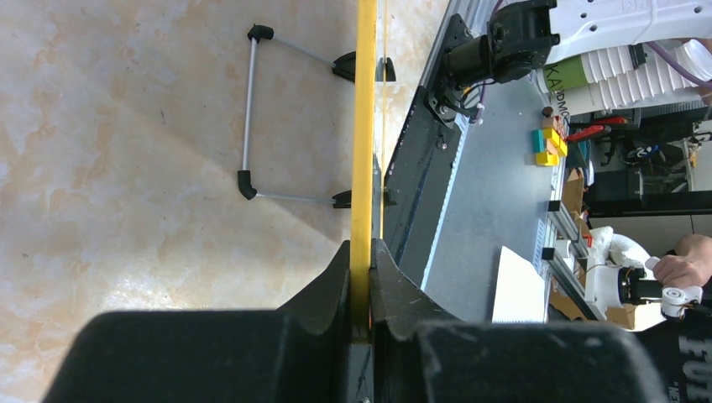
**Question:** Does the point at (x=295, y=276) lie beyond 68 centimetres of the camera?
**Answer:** nope

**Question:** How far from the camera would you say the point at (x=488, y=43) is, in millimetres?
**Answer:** Around 491 millimetres.

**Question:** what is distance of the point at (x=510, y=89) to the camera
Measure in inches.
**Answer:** It's roughly 29.3 inches from the lens.

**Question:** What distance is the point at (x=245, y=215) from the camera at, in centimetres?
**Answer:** It's roughly 30.7 centimetres from the lens.

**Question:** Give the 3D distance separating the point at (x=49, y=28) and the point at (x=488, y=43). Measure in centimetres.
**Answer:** I'd say 46.7 centimetres.

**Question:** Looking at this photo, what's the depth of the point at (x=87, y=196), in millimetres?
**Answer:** It's roughly 230 millimetres from the lens.

